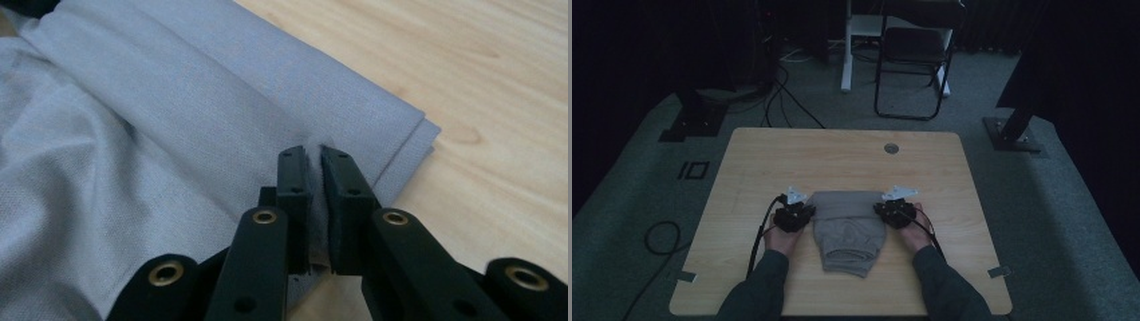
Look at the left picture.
Tell me if the garment near (167,134) is nearer to the camera than 0.2 m. (yes/no)
Yes
The spot at pixel (164,267) or the spot at pixel (37,105), farther from camera?
The spot at pixel (37,105)
What distance separates the spot at pixel (248,154) from the camera?
0.100 m
